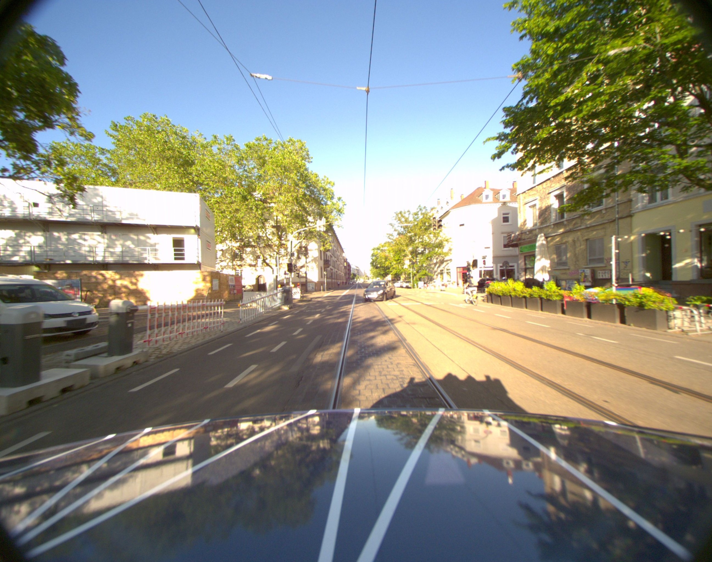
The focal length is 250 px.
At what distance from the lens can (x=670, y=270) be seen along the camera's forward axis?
41.2 feet

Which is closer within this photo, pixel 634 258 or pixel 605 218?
pixel 634 258

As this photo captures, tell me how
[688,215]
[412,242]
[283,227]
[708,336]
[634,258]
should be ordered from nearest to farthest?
[708,336]
[688,215]
[634,258]
[283,227]
[412,242]

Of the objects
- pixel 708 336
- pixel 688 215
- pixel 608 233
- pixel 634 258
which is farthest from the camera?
pixel 608 233

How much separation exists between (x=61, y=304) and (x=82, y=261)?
14.3m

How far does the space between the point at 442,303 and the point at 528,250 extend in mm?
10921

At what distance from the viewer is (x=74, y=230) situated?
57.4 feet

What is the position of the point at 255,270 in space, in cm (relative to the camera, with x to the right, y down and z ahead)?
(-1695, -213, 4142)

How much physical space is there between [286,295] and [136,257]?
11.8 m

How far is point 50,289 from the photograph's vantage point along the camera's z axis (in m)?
7.80

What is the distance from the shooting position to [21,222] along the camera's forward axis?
1629 centimetres

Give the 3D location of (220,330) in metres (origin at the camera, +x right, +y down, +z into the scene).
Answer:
(-4.76, 1.62, 8.68)

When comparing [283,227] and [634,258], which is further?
[283,227]

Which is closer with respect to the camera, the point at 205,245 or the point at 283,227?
the point at 205,245

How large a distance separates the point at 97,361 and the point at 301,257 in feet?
122

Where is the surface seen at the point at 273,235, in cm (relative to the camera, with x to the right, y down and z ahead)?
(-1264, -720, 3759)

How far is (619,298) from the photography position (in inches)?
311

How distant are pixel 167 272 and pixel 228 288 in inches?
192

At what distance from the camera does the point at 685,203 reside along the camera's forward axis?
11138mm

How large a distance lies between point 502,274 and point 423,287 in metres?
13.1

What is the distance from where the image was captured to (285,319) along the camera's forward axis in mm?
12350

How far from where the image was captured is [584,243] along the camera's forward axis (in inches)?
634

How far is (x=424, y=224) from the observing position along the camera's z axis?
38679 millimetres
